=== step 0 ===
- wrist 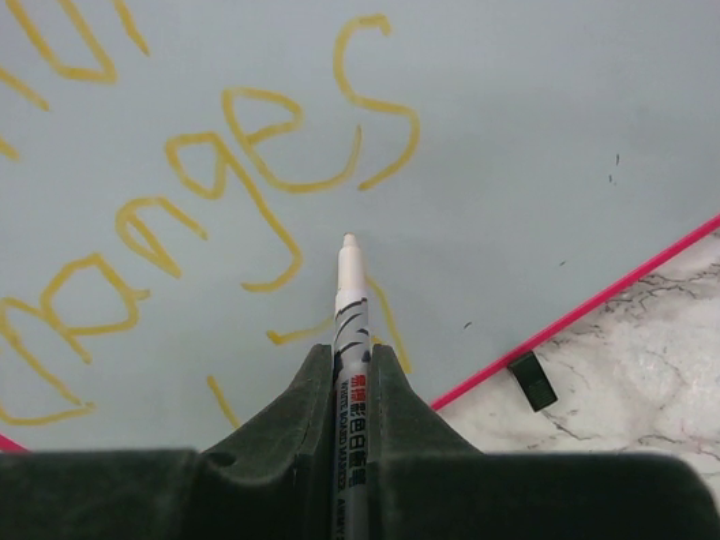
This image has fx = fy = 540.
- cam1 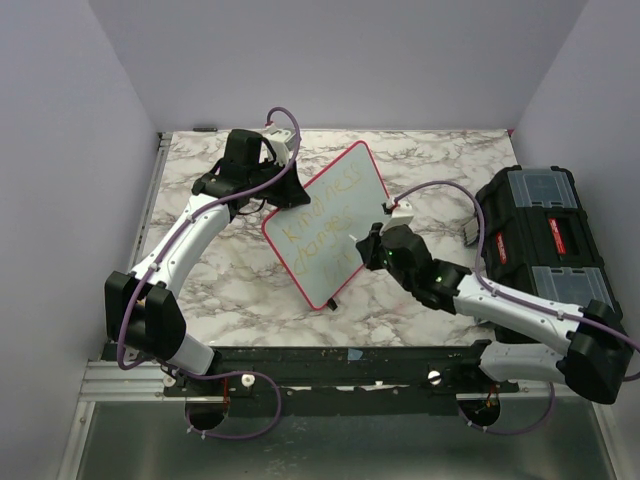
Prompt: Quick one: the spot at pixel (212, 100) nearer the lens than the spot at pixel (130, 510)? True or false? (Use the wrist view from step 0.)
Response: false

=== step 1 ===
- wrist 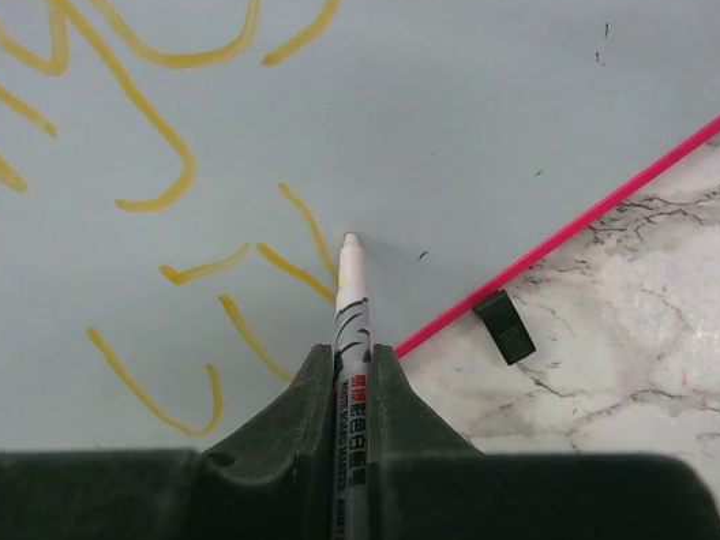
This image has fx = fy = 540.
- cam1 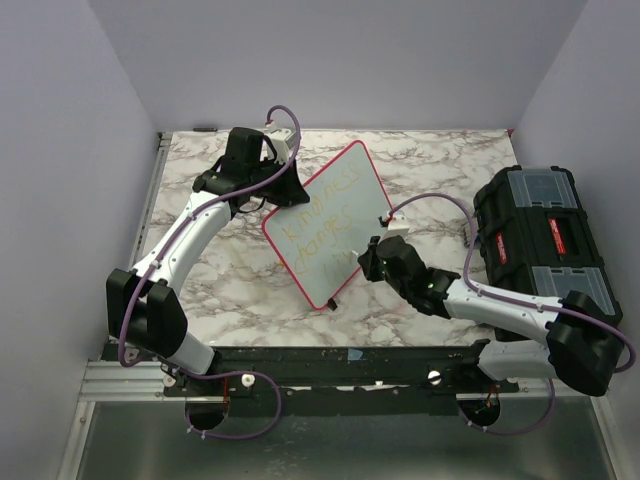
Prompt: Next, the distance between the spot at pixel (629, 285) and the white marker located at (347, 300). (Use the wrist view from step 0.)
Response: 6.6 in

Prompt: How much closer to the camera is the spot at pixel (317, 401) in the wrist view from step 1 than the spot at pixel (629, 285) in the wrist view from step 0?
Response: 5.9 in

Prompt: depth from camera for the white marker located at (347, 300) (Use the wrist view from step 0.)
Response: 6.2 in

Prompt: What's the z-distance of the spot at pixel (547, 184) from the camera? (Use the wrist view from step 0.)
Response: 8.7 in

